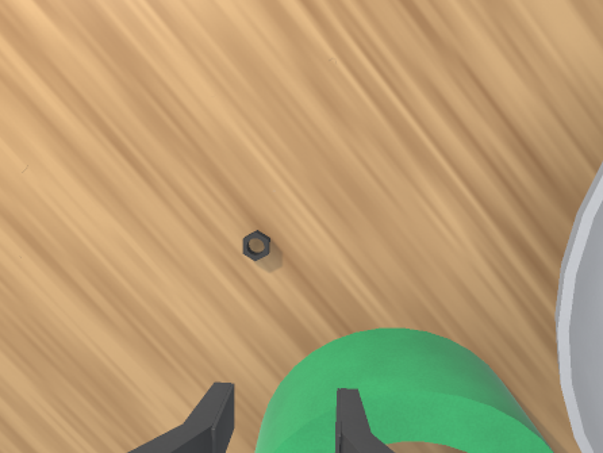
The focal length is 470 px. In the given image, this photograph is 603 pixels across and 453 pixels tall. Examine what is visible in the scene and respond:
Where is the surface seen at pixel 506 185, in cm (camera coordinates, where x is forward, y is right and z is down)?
(17.2, 7.6, -1.5)

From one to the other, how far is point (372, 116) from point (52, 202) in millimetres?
124

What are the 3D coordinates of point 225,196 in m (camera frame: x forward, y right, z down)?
(0.178, -0.028, -0.011)

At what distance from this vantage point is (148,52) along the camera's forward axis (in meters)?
0.171

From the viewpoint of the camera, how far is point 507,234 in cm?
17.5

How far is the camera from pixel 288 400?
0.165 meters

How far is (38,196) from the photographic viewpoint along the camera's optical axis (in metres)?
0.182

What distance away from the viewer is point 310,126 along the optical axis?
172 mm

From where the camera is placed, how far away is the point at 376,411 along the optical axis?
0.454ft

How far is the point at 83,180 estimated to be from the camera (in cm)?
18.0

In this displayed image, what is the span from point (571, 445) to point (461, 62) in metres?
0.159

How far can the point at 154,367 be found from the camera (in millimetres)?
192

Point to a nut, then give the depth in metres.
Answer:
(250,252), 0.178 metres

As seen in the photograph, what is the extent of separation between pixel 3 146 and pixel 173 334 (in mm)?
94
